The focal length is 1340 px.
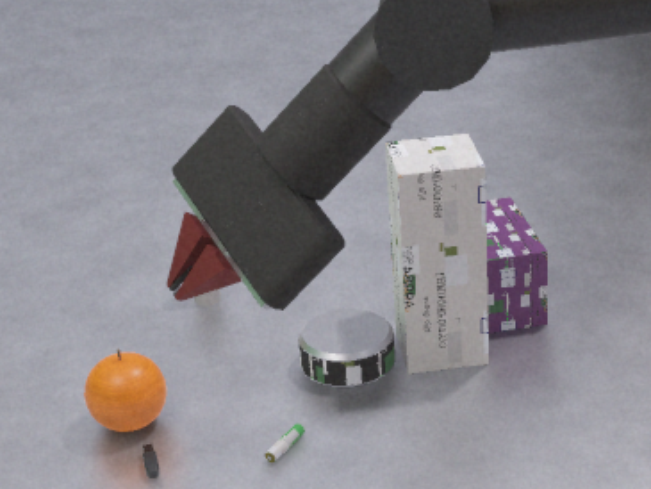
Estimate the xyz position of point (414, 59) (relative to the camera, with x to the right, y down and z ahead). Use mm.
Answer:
(55, -114, 830)

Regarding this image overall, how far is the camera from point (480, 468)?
105.2cm

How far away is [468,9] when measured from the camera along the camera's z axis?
31.96 inches

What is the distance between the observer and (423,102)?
5.758 ft

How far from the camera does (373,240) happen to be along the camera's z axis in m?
1.416

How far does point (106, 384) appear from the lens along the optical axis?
3.618 feet

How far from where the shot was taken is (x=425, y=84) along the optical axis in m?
0.837

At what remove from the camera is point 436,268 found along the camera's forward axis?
1135 millimetres

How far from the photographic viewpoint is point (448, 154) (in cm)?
112.1

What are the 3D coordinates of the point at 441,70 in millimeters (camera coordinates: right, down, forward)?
(72, -108, 831)

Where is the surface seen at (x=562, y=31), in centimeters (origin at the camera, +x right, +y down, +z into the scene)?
(14.5, -13.1, 81.8)

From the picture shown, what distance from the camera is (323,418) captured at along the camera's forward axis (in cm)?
113.0
